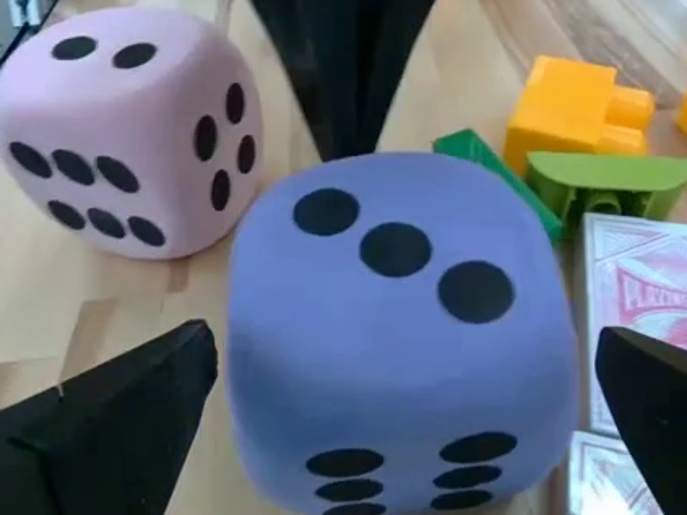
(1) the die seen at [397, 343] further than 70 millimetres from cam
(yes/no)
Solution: Yes.
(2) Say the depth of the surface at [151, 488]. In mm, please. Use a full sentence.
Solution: The camera sees the surface at [151, 488] at a depth of 84 millimetres.
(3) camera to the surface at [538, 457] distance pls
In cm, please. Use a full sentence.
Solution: Along the camera's viewing axis, the surface at [538, 457] is 12.4 centimetres out.
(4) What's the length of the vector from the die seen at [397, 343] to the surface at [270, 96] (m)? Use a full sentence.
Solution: The segment joining the die seen at [397, 343] and the surface at [270, 96] has a length of 0.238 metres.
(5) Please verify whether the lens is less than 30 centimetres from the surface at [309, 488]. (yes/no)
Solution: Yes.
